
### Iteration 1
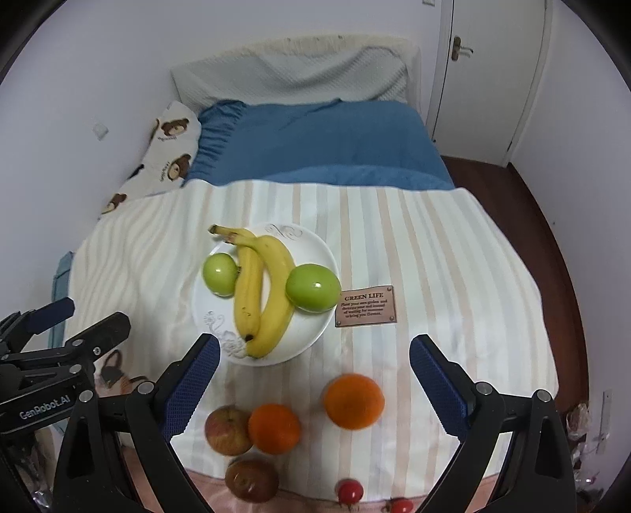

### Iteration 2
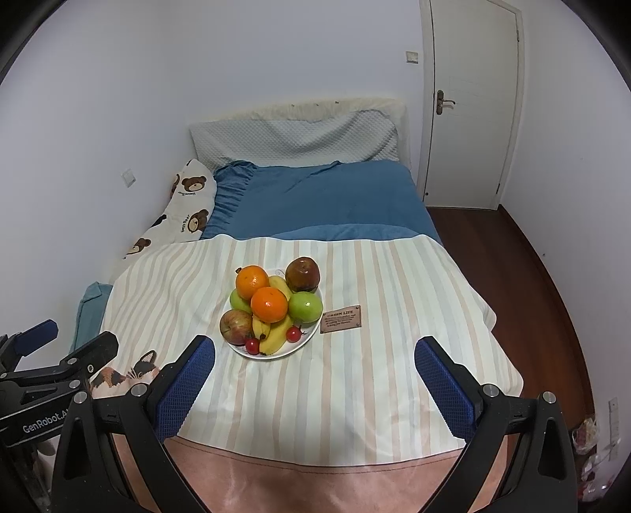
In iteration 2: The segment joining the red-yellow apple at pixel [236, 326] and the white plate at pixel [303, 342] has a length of 11.9 centimetres.
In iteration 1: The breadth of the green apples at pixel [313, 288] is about 6.1 centimetres.
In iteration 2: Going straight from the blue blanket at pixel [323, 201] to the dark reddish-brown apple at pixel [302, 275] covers 88.3 centimetres.
